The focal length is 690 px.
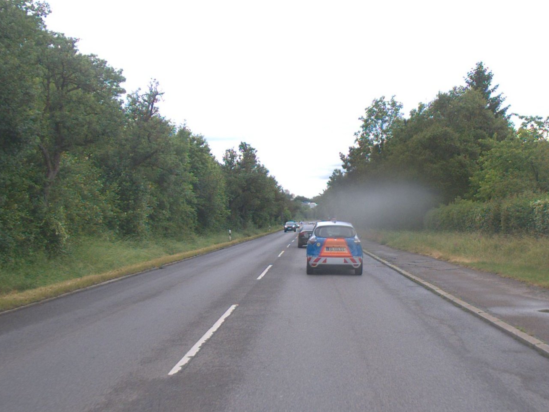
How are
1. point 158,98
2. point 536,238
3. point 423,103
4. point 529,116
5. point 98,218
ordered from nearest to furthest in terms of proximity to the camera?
point 536,238 → point 98,218 → point 529,116 → point 158,98 → point 423,103

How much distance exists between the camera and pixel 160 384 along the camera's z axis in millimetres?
6629

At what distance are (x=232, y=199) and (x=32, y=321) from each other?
6434 cm

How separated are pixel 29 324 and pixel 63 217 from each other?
600 inches

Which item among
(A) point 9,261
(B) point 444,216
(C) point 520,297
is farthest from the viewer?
(B) point 444,216

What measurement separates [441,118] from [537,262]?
115 ft

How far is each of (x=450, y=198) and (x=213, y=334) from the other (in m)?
42.5

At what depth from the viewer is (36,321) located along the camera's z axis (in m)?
12.2

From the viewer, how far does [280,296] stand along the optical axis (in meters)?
14.5

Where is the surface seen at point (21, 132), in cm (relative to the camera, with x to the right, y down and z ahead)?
(-621, -171, 1758)

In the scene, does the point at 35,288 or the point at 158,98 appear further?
the point at 158,98

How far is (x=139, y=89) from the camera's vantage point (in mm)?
36761

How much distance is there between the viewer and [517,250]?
24642mm

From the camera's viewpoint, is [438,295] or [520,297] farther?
[438,295]

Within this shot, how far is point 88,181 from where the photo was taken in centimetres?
3449

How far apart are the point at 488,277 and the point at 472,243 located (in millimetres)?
13254

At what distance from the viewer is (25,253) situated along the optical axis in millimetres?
24341

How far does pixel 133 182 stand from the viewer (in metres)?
37.0

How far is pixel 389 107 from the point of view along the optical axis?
76.0m

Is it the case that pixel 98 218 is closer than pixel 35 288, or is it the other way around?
pixel 35 288

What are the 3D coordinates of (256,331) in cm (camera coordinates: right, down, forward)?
(-25, 168, 967)

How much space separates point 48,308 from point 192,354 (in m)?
6.98

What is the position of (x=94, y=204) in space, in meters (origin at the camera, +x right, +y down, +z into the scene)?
(-8.59, -0.07, 33.87)
